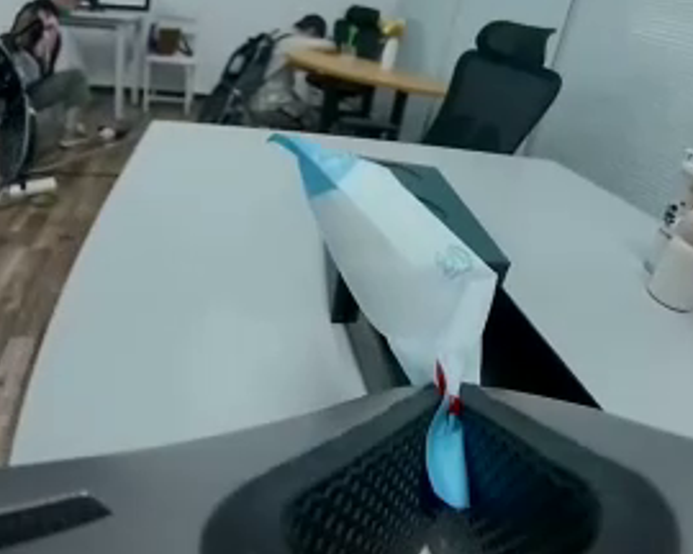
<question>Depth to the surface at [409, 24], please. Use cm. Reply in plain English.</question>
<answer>The depth of the surface at [409, 24] is 295 cm.</answer>
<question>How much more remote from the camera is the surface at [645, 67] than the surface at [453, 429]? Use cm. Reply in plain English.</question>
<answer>Along the optical axis, the surface at [645, 67] is offset behind the surface at [453, 429] by 94 cm.</answer>
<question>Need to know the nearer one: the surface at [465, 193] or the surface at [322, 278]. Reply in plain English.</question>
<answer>Between the surface at [322, 278] and the surface at [465, 193], the nearer to the camera turns out to be the surface at [322, 278].</answer>
